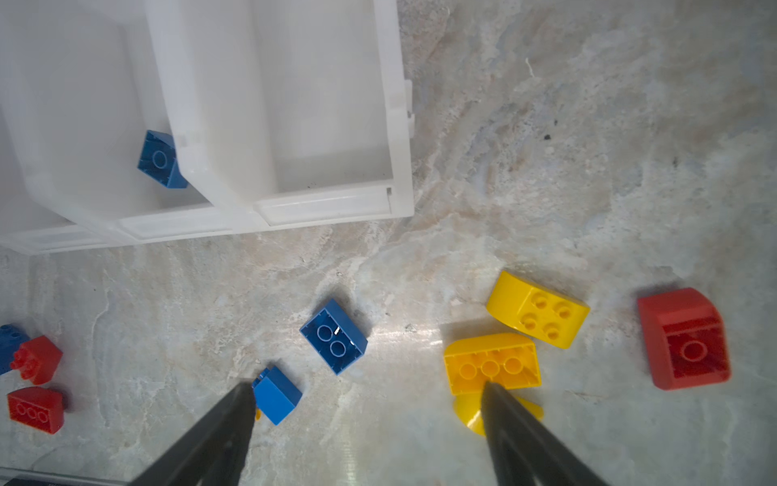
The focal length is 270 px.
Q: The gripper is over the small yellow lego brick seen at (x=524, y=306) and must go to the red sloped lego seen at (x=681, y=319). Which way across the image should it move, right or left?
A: right
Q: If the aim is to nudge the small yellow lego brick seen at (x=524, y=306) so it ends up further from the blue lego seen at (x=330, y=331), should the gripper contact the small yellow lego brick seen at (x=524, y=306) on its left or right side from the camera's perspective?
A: left
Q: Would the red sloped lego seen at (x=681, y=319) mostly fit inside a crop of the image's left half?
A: no
